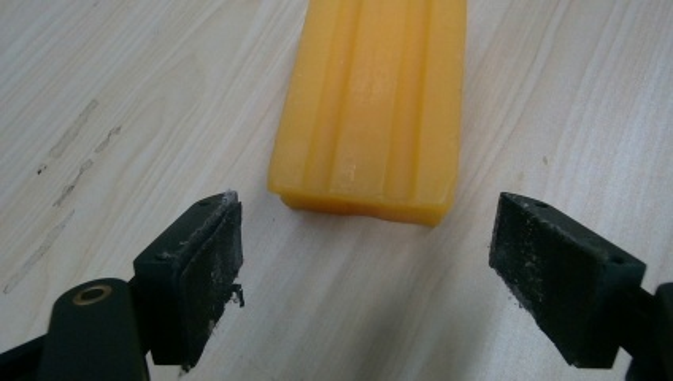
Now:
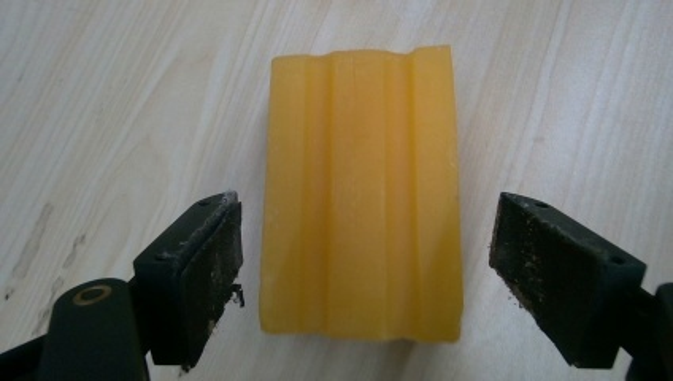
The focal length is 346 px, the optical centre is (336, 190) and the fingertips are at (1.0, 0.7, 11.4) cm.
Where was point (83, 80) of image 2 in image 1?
[148, 8]
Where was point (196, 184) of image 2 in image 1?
[227, 94]
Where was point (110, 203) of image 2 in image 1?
[149, 103]
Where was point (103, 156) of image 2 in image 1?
[152, 66]
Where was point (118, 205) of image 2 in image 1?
[155, 105]
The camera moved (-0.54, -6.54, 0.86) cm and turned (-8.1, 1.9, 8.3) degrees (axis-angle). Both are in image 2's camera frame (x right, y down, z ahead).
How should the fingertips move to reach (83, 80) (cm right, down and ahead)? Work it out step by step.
Same point in image 1: (148, 8)
Lens distortion: small
Corrected for the turn = (148, 8) rotated by (8.1, -1.9, -8.3) degrees = (85, -30)
Disparity in y = -30 - 80 = -110 px
Pixels from centre = -30 - 190 = -220 px
Depth = (focal length * move down - pixels from centre * move ahead) / disparity = (346 * (-6.54) - (-220) * 0.86) / (-110) = (-2262.84 - (-189.2)) / (-110) = -2073.64 / (-110) = 18.9 cm
Right of the camera ~ -14.0 cm
Down from the camera ~ -6.1 cm
Offset = (right, down, depth) - fingertips = (-14.0, -6.1, 18.9) - (1.0, 0.7, 11.4) = (-15.0, -6.8, 7.5) cm
Between the fingers? no
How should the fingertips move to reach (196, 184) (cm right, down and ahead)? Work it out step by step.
Same point in image 1: (227, 94)
Lens distortion: small
Corrected for the turn = (227, 94) rotated by (8.1, -1.9, -8.3) degrees = (191, 57)
Disparity in y = 57 - 184 = -127 px
Pixels from centre = 57 - 190 = -133 px
Depth = (focal length * move down - pixels from centre * move ahead) / disparity = (346 * (-6.54) - (-133) * 0.86) / (-127) = (-2262.84 - (-114.38)) / (-127) = -2148.46 / (-127) = 16.9 cm
Right of the camera = (x - centre x) * depth / focal length = (196 - 336) * 16.9 / 346 = -6.8 cm
Down from the camera = (y - centre y) * depth / focal length = (184 - 190) * 16.9 / 346 = -0.3 cm
Offset = (right, down, depth) - fingertips = (-6.8, -0.3, 16.9) - (1.0, 0.7, 11.4) = (-7.8, -1.0, 5.5) cm
Between the fingers? no
